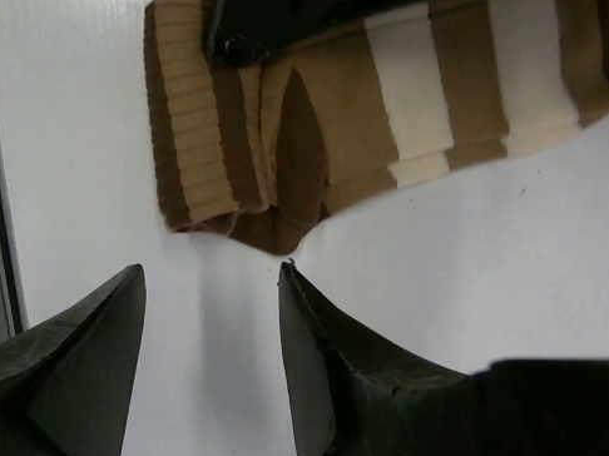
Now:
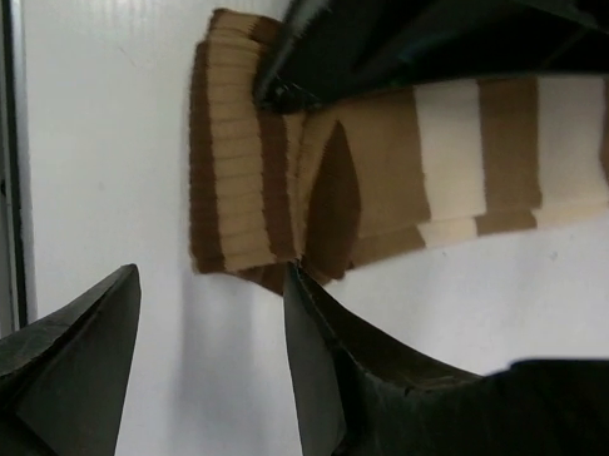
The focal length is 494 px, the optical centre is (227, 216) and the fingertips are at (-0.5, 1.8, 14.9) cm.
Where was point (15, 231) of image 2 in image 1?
out of view
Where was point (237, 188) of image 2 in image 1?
[195, 141]
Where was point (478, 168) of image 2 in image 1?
[440, 101]
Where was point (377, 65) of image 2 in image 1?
[315, 6]
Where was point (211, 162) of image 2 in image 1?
[168, 119]
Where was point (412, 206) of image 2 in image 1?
[380, 146]
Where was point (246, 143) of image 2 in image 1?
[200, 97]
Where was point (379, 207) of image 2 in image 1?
[345, 150]
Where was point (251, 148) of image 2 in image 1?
[205, 101]
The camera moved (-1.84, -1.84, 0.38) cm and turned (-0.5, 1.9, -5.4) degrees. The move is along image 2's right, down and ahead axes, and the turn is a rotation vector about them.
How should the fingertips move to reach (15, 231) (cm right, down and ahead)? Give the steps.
Same point in image 1: out of view, so can't triangulate
Depth ~ 20.4 cm
Right of the camera = (x - centre x) * depth / focal length = (15 - 227) * 20.4 / 494 = -8.8 cm
Down from the camera = (y - centre y) * depth / focal length = (231 - 216) * 20.4 / 494 = 0.6 cm
Offset = (right, down, depth) - fingertips = (-8.8, 0.6, 20.4) - (-0.5, 1.8, 14.9) = (-8.3, -1.2, 5.5) cm
Would closing now pinch that exact spot? no
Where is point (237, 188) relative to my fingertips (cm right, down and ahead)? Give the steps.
Same point in image 1: (195, 141)
Lens distortion: small
Without the rotation = (195, 141) rotated by (0.5, -1.9, 5.4) degrees = (186, 133)
Parallax in y = 133 - 188 = -55 px
Pixels from centre = 133 - 216 = -83 px
Depth = (focal length * move down - pixels from centre * move ahead) / parallax = (494 * (-1.84) - (-83) * 0.38) / (-55) = (-908.96 - (-31.54)) / (-55) = -877.42 / (-55) = 16.0 cm
Right of the camera = (x - centre x) * depth / focal length = (237 - 227) * 16.0 / 494 = 0.3 cm
Down from the camera = (y - centre y) * depth / focal length = (188 - 216) * 16.0 / 494 = -0.9 cm
Offset = (right, down, depth) - fingertips = (0.3, -0.9, 16.0) - (-0.5, 1.8, 14.9) = (0.8, -2.7, 1.1) cm
Would closing now pinch that exact spot? no
